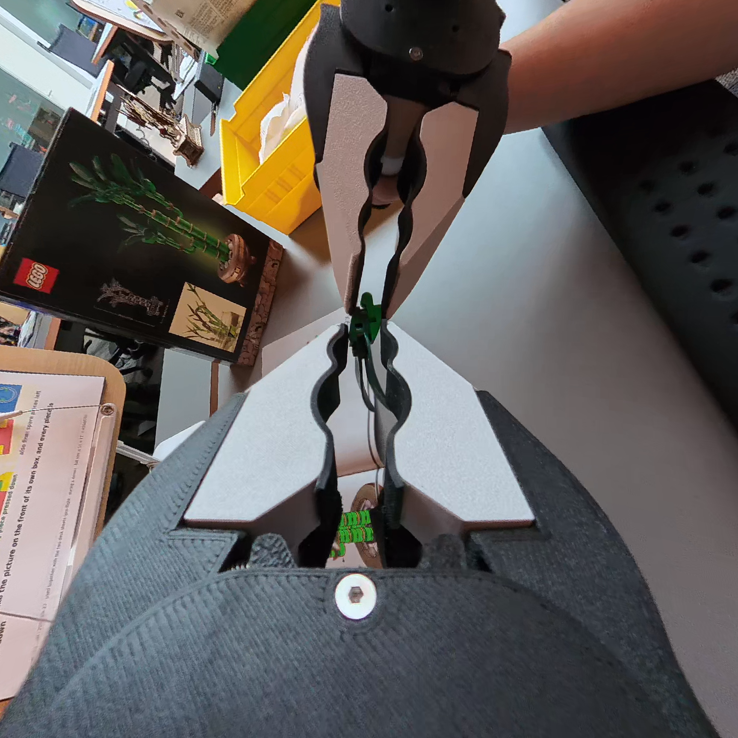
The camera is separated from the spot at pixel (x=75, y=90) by 477.9 cm.
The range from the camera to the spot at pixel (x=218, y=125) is 77.0 cm.
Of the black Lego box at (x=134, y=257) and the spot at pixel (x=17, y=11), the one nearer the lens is the black Lego box at (x=134, y=257).
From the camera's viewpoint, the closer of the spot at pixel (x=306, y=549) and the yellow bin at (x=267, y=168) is the spot at pixel (x=306, y=549).
